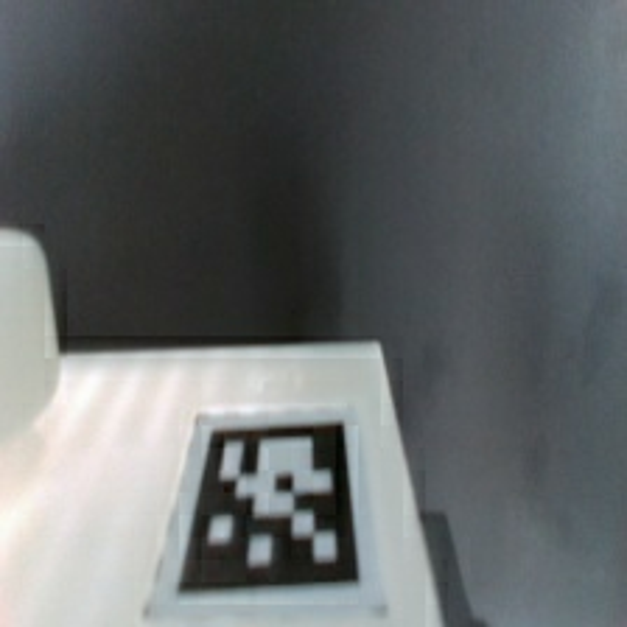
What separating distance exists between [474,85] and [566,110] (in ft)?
0.063

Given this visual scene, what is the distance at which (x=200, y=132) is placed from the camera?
3.43 inches

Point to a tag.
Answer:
[272,510]

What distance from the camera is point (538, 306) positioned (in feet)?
0.318

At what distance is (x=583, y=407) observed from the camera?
10.2 centimetres

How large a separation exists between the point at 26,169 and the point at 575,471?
0.413 ft

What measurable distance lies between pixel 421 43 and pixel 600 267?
4.9 cm

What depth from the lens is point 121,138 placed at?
0.087 meters

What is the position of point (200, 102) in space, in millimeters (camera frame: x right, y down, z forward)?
(-23, -23, 86)

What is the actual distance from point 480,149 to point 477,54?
0.034 feet

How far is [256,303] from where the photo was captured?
9.5 cm

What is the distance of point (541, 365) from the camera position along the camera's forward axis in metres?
0.100

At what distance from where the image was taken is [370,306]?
9.6 cm

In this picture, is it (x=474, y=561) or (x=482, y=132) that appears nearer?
(x=482, y=132)

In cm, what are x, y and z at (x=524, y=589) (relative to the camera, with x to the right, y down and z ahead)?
(5.2, 4.0, 11.2)

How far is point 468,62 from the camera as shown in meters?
0.086

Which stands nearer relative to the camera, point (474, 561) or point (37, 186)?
point (37, 186)
